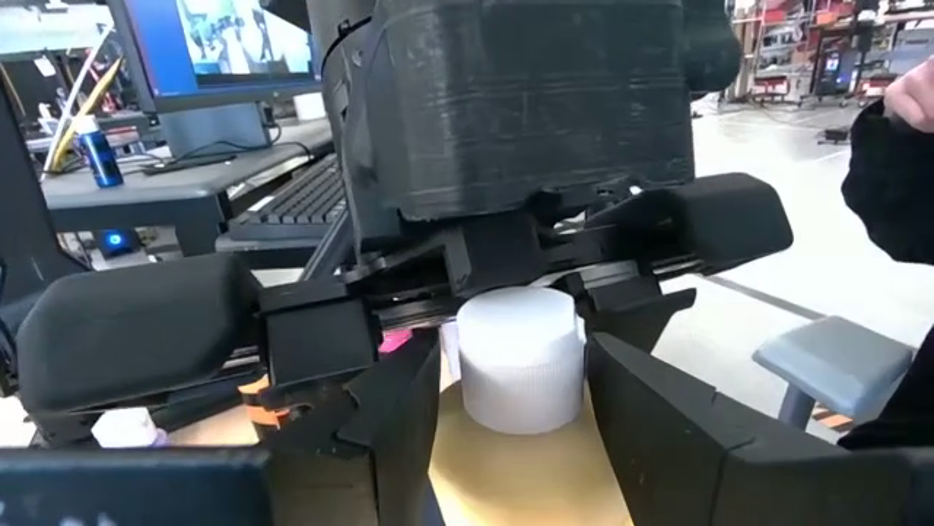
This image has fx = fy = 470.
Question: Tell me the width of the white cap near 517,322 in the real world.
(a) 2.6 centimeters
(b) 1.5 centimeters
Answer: (a) 2.6 centimeters

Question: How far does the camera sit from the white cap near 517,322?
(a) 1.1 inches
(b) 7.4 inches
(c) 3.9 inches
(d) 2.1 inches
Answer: (c) 3.9 inches

